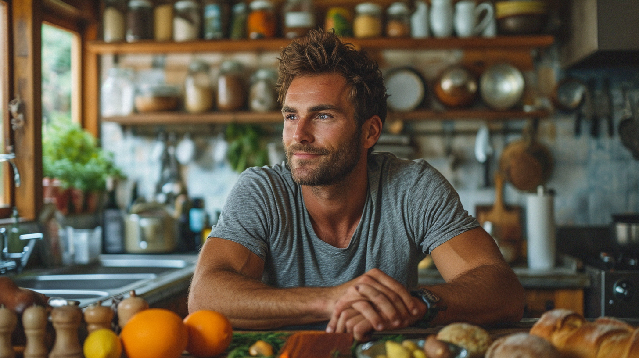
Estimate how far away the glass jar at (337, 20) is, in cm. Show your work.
Endpoints: (339, 7), (339, 35)
Physical span ≈ 15.3 cm
Span in the image = 35 - 7 = 28 px
Focal length ≈ 510 px
Distance from the camera = focal length × physical span / span in the image = 510 × 15.3 / 28 = 278.7 cm
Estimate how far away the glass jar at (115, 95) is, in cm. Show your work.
Endpoints: (117, 67), (117, 115)
Physical span ≈ 26.8 cm
Span in the image = 115 - 67 = 48 px
Distance from the camera = focal length × physical span / span in the image = 510 × 26.8 / 48 = 284.8 cm
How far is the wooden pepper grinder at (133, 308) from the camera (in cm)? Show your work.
Endpoints: (118, 324), (147, 302)
Physical span ≈ 5.5 cm
Span in the image = √((147 - 118)² + (324 - 302)²) = 36 px
Distance from the camera = focal length × physical span / span in the image = 510 × 5.5 / 36 = 77.9 cm
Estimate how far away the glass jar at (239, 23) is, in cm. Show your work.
Endpoints: (240, 2), (237, 39)
Physical span ≈ 20.2 cm
Span in the image = √((240 - 237)² + (39 - 2)²) = 37 px
Distance from the camera = focal length × physical span / span in the image = 510 × 20.2 / 37 = 278.4 cm
